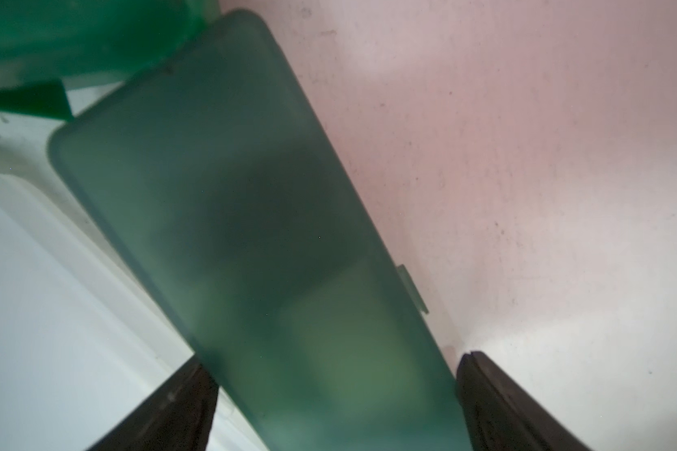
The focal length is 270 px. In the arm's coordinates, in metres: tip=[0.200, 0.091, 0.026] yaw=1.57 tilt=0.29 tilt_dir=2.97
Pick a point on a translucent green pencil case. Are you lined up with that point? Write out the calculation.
Translucent green pencil case: pixel (263, 222)
Where the gripper would land: (347, 333)
Offset right in the image ≈ -0.026 m
Offset up in the image ≈ 0.050 m
Image right, in the arm's axes = (cos(yaw), sin(yaw)) = (cos(1.57), sin(1.57)) = (0.001, 1.000)
Image up, in the arm's axes = (-sin(yaw), cos(yaw)) = (-1.000, 0.001)
Move = offset right × image right + offset up × image up = -0.026 × (0.001, 1.000) + 0.050 × (-1.000, 0.001) = (-0.050, -0.026) m
Goal = tip + move = (0.200, 0.091) + (-0.050, -0.026) = (0.150, 0.065) m
Distance to move = √((-0.050)² + (-0.026)²) = 0.056 m
Lined up (within 0.02 m)? 0.056 ≥ 0.02, so no
